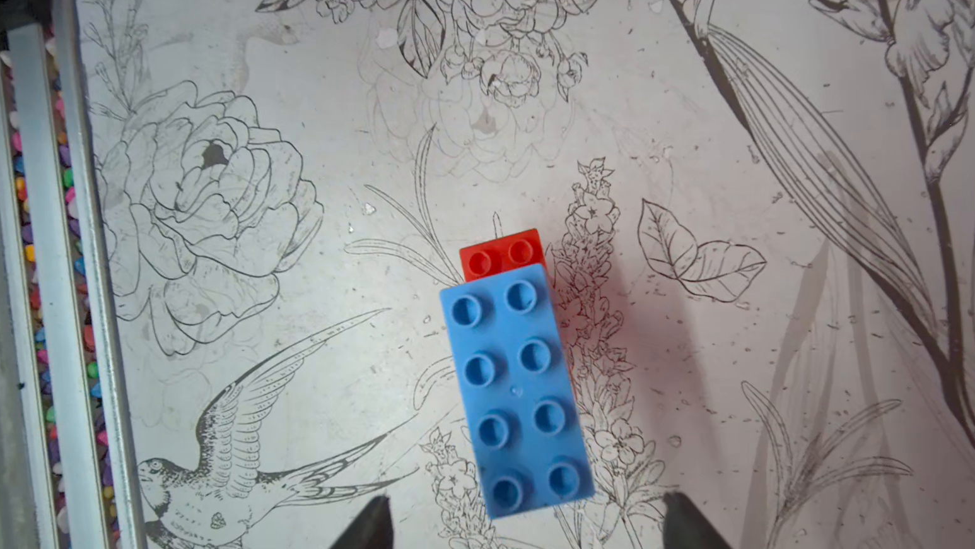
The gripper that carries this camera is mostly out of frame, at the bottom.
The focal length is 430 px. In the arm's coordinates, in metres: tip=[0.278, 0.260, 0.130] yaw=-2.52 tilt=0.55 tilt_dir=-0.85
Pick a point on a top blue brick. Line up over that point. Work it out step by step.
Top blue brick: pixel (514, 382)
Where the gripper would land: (535, 480)
Gap right in the picture ≈ -0.006 m
Gap up in the picture ≈ 0.025 m
Picture right, in the arm's axes = (cos(yaw), sin(yaw)) = (cos(-2.52), sin(-2.52)) = (-0.813, -0.582)
Picture up, in the arm's axes = (-sin(yaw), cos(yaw)) = (0.582, -0.813)
Move = gap right × picture right + gap up × picture up = -0.006 × (-0.813, -0.582) + 0.025 × (0.582, -0.813) = (0.019, -0.017) m
Goal = tip + move = (0.278, 0.260) + (0.019, -0.017) = (0.297, 0.243) m
Length of the move = √(0.019² + (-0.017)²) = 0.025 m
Lined up before the move (within 0.02 m)? 0.025 ≥ 0.02, so no
